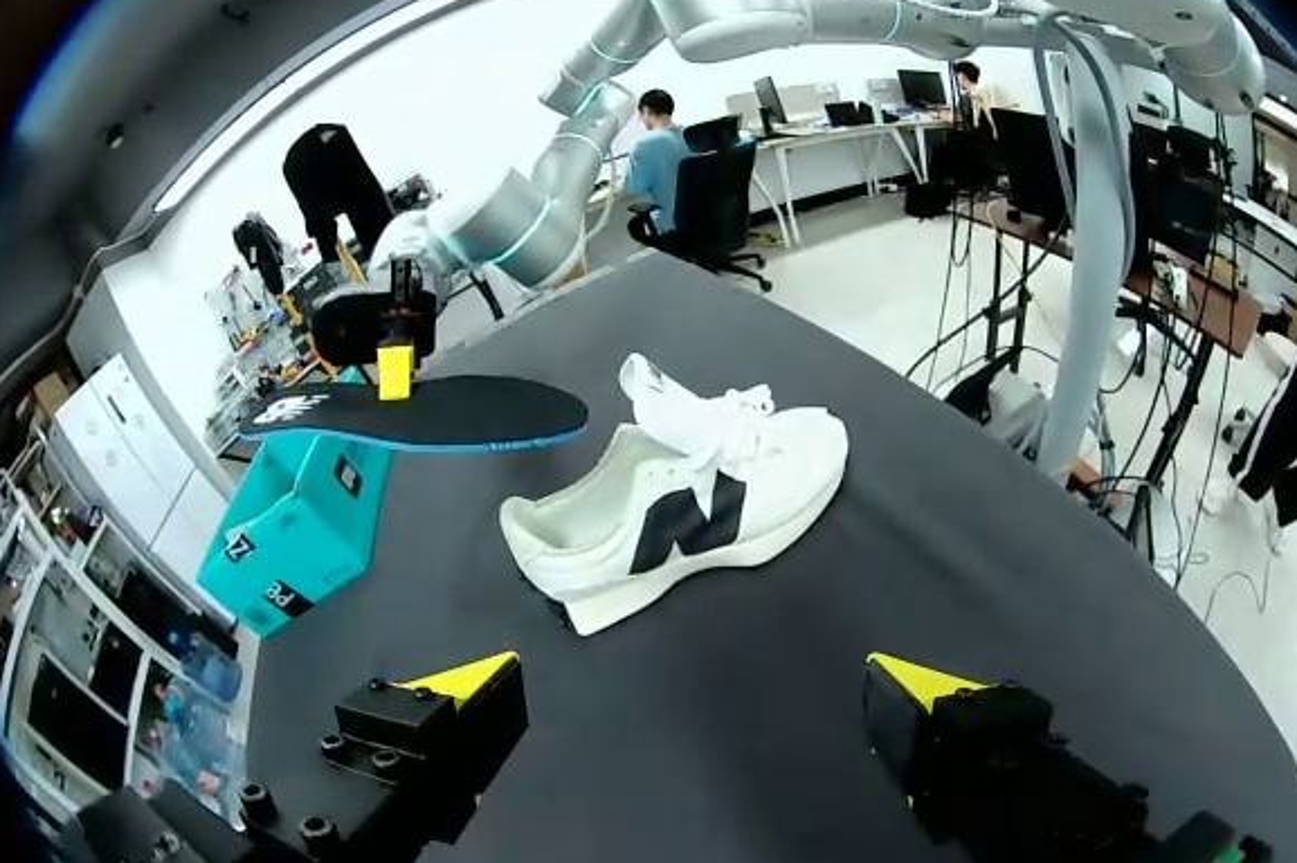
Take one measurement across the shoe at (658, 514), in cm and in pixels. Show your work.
Actual span ≈ 24.7 cm
Edge pixels: (569, 618), (765, 390)
Apparent span = √((765 − 569)² + (618 − 390)²) = 301 px
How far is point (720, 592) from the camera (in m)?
0.37
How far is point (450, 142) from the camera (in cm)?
214.4
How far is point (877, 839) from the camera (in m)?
0.21
